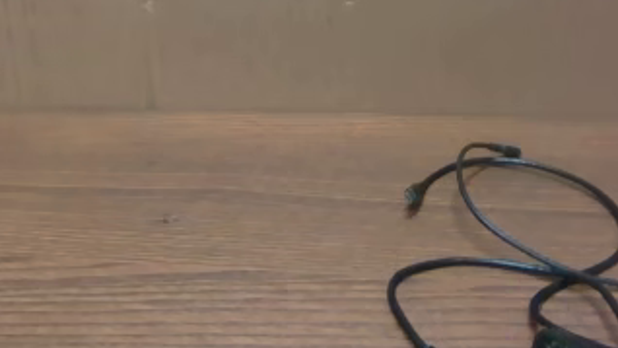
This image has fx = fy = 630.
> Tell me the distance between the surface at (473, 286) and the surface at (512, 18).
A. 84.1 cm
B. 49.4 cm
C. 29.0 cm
C
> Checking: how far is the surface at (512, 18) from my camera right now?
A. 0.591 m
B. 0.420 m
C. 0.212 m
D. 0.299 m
A
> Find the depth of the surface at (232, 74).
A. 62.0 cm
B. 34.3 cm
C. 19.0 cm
A
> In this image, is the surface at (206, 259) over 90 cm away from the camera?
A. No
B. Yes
A
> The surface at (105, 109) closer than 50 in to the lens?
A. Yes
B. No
A
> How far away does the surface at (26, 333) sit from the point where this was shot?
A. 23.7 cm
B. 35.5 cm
B
